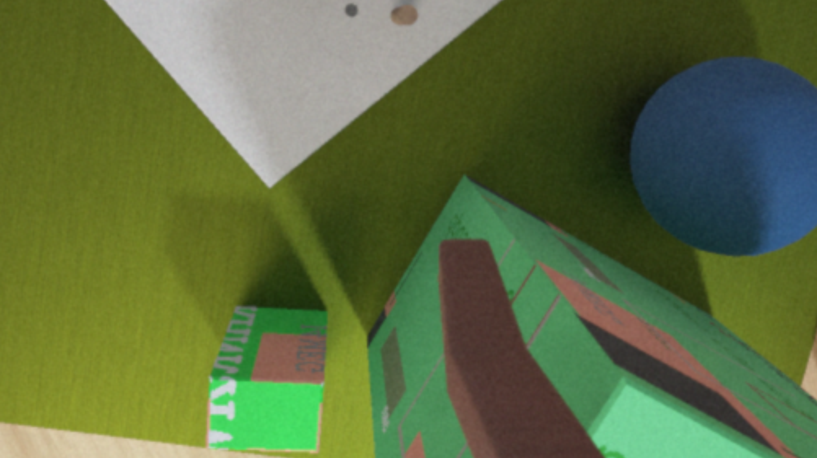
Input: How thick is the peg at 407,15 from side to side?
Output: roughly 0.006 meters
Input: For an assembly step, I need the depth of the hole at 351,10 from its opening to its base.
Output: roughly 0.004 meters
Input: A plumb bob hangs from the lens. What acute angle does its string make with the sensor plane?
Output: roughly 74°
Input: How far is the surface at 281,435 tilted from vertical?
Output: roughly 90°
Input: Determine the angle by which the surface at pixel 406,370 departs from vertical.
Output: roughly 0°
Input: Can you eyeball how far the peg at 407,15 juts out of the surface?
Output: roughly 0.036 meters
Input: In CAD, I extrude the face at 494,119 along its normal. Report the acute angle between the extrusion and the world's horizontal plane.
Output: roughly 90°
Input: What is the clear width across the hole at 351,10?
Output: roughly 0.004 meters
